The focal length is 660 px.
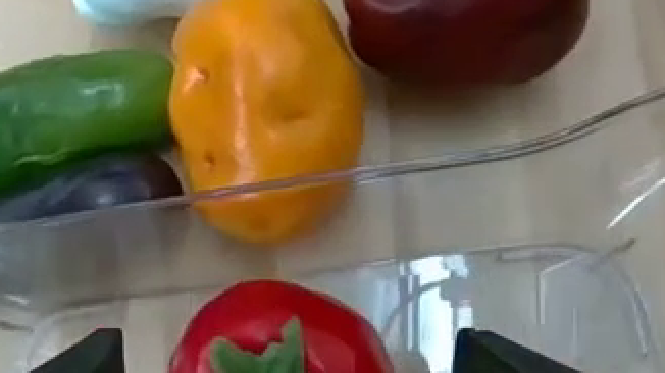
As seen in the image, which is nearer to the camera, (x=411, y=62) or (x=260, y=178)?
(x=260, y=178)

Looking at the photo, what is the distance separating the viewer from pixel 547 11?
211 mm

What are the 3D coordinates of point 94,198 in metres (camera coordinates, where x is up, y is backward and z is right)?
(-0.004, -0.221, -0.083)

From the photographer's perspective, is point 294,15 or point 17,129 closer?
point 294,15

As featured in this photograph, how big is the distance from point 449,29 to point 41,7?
18.1 centimetres

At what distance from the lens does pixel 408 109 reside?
0.850ft

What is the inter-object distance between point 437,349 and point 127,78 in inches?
5.79

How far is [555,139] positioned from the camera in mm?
252

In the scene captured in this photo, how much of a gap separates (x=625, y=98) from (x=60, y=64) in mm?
205

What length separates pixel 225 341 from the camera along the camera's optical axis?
174mm

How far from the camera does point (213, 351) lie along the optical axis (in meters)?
0.173

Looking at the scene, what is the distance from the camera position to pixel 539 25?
0.213 meters

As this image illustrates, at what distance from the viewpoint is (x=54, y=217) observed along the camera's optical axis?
0.725 feet

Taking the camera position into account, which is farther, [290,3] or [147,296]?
[147,296]

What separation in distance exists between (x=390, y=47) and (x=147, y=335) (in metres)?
0.135

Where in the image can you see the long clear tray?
[392, 174]

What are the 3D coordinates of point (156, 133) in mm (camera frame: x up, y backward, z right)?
(20, -241, -66)

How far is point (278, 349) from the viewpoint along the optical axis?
17.2 centimetres
